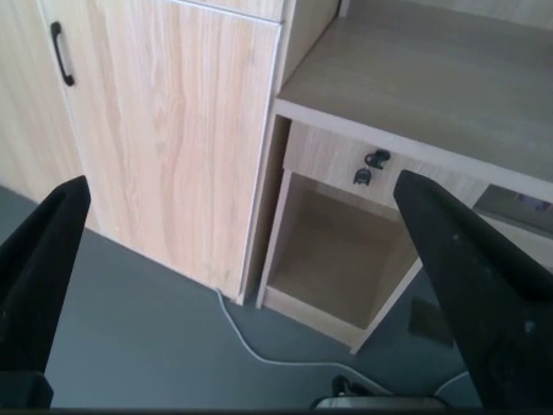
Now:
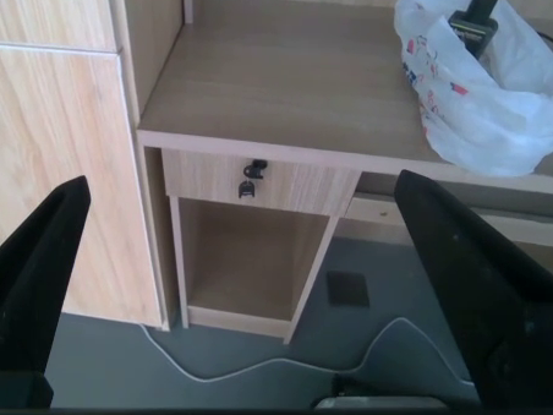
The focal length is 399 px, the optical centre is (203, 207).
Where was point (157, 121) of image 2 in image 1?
[295, 95]
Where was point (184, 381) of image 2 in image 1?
[244, 354]
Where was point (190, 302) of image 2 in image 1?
[269, 283]
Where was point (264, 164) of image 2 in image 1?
[388, 156]
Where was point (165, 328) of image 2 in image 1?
[239, 302]
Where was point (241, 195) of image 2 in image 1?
[355, 182]
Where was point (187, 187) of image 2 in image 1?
[304, 164]
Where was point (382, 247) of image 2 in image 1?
hidden
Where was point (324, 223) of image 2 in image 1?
hidden
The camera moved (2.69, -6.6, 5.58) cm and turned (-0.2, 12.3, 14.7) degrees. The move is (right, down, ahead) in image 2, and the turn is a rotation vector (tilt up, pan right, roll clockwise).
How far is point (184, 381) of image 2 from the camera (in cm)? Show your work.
Match in image 1: (244, 354)
Lens distortion: small
Corrected for the turn = (244, 354) rotated by (0.2, -12.3, -14.7) degrees = (195, 347)
Parallax in y = 347 - 381 = -34 px
Pixels from centre = 347 - 207 = 140 px
Depth = (focal length × move down - pixels from centre × move ahead) / parallax = (399 × (-6.6) - 140 × 5.58) / (-34) = (-2633.4 - 781.2) / (-34) = -3414.6 / (-34) = 100.4 cm
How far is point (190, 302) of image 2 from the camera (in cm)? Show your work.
Match in image 1: (269, 283)
Lens distortion: small
Corrected for the turn = (269, 283) rotated by (0.2, -12.3, -14.7) degrees = (200, 272)
Parallax in y = 272 - 302 = -30 px
Pixels from centre = 272 - 207 = 65 px
Depth = (focal length × move down - pixels from centre × move ahead) / parallax = (399 × (-6.6) - 65 × 5.58) / (-30) = (-2633.4 - 362.7) / (-30) = -2996.1 / (-30) = 99.9 cm
